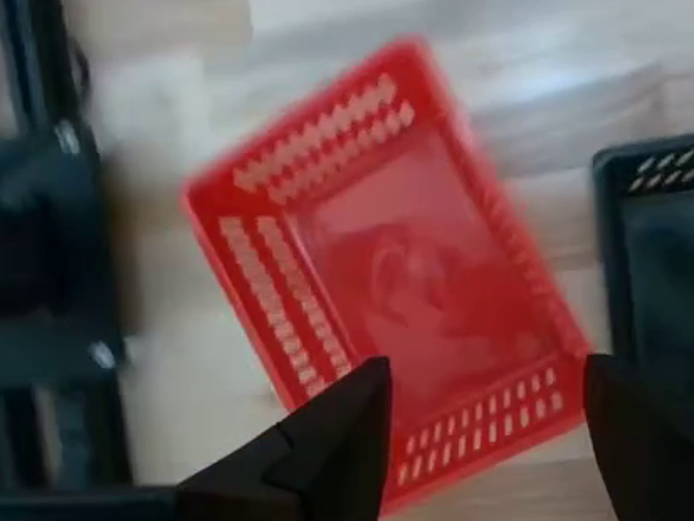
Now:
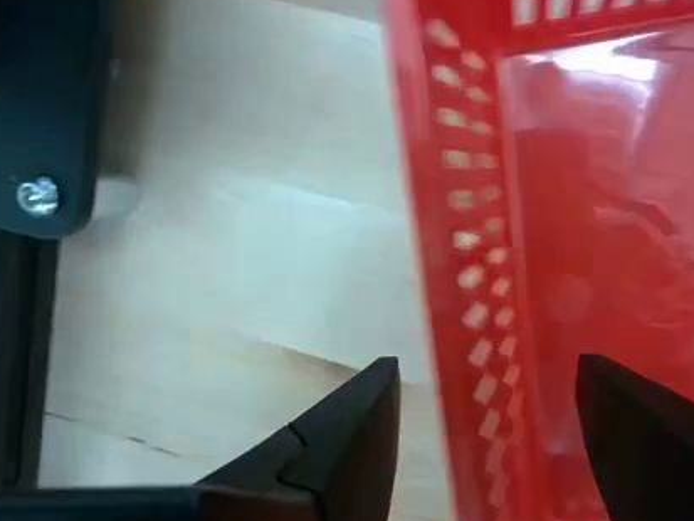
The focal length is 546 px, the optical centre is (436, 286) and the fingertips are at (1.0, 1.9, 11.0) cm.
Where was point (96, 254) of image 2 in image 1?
[140, 382]
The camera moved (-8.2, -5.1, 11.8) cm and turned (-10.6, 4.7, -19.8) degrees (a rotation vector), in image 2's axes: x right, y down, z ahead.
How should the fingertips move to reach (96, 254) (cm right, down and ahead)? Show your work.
Same point in image 1: (140, 382)
Lens distortion: small
Without the rotation = (140, 382) rotated by (10.6, -4.7, 19.8) degrees = (81, 165)
Shift in y = 165 − 254 = -89 px
Pixels from centre = 165 − 286 = -121 px
Depth = (focal length × move down − pixels from centre × move ahead) / shift = (546 × (-5.1) − (-121) × 11.8) / (-89) = (-2784.6 − (-1427.8)) / (-89) = -1356.8 / (-89) = 15.2 cm
Right of the camera = (x − centre x) × depth / focal length = (96 − 436) × 15.2 / 546 = -9.5 cm
Down from the camera = (y − centre y) × depth / focal length = (254 − 286) × 15.2 / 546 = -0.9 cm
From the fingertips = (right, down, depth) − fingertips = (-9.5, -0.9, 15.2) − (1.0, 1.9, 11.0) = (-10.5, -2.8, 4.2) cm
Would the fingertips close on that exact spot? no
